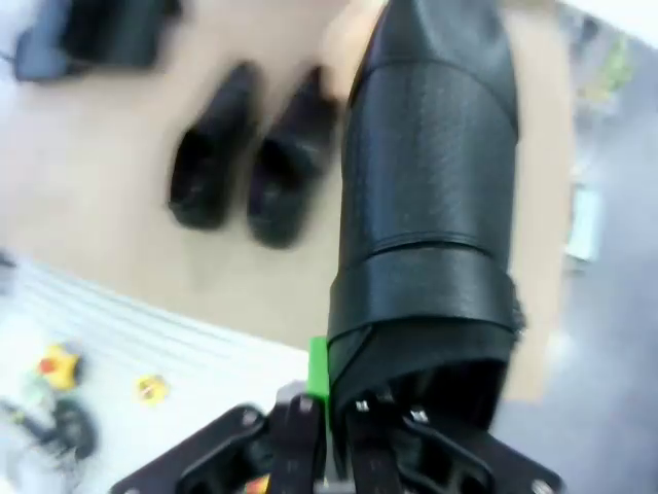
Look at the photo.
Q: Pick the farther one: the surface at 144,33 or the surface at 607,112.
A: The surface at 607,112.
Q: Pick the farther one: the surface at 38,65 or the surface at 621,356.
A: The surface at 621,356.
Q: Pick the farther one: the surface at 232,147 or the surface at 407,186.
A: The surface at 232,147.
Q: What depth does the camera see the surface at 276,78 at? A rough figure will do. Don't use digits.
A: Fifty-three centimetres.
Q: Checking: how far is the surface at 276,78 from the surface at 144,33? A rough figure will do. Don't use digits.
A: Twenty-five centimetres.
